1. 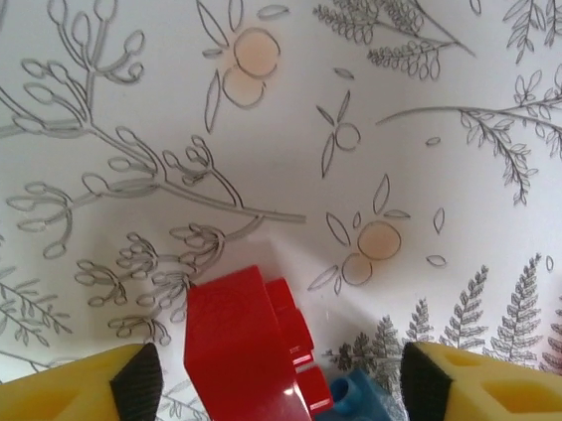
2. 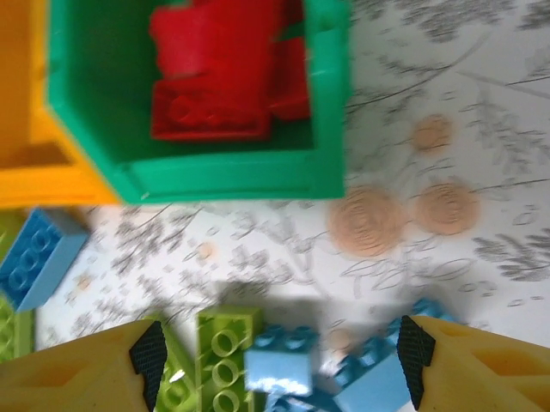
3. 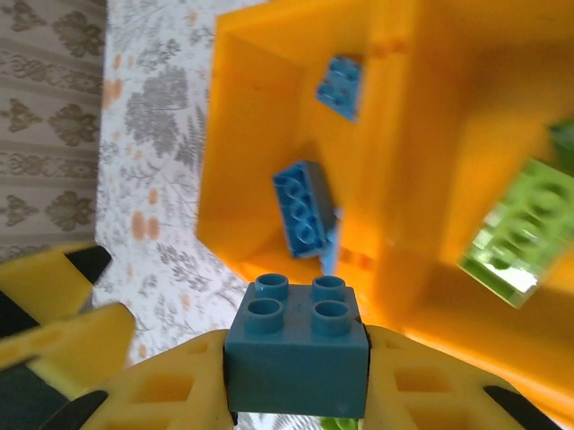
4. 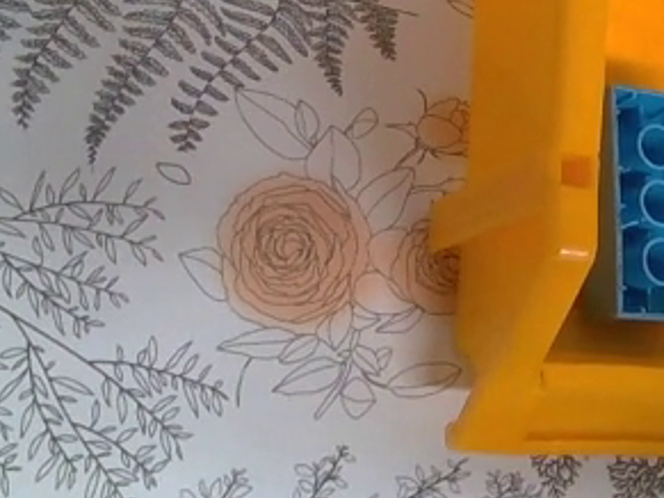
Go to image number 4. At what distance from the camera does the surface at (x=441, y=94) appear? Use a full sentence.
The surface at (x=441, y=94) sits 0.252 m from the camera.
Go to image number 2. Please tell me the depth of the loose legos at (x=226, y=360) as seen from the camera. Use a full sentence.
From the look of it, the loose legos at (x=226, y=360) is 0.178 m from the camera.
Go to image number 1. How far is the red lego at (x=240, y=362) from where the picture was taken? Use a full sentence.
The estimated depth of the red lego at (x=240, y=362) from the camera is 0.077 m.
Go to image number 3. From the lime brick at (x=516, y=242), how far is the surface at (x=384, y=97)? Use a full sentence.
distance from the lime brick at (x=516, y=242) to the surface at (x=384, y=97) is roughly 0.093 m
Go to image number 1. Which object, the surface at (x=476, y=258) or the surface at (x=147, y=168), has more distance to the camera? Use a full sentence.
Measured from the camera, the farther of the surface at (x=476, y=258) and the surface at (x=147, y=168) is the surface at (x=476, y=258).
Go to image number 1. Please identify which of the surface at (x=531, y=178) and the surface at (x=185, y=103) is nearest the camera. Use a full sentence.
Looking at the surface at (x=531, y=178) and the surface at (x=185, y=103), the camera sits closer to the surface at (x=185, y=103).
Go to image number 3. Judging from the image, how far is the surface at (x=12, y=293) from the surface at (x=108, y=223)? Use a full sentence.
Going straight from the surface at (x=12, y=293) to the surface at (x=108, y=223) covers 0.337 m.
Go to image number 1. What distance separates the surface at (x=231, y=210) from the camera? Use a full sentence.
From the look of it, the surface at (x=231, y=210) is 0.097 m from the camera.
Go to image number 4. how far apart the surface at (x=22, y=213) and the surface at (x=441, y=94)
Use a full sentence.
The distance separating the surface at (x=22, y=213) and the surface at (x=441, y=94) is roughly 0.116 m.
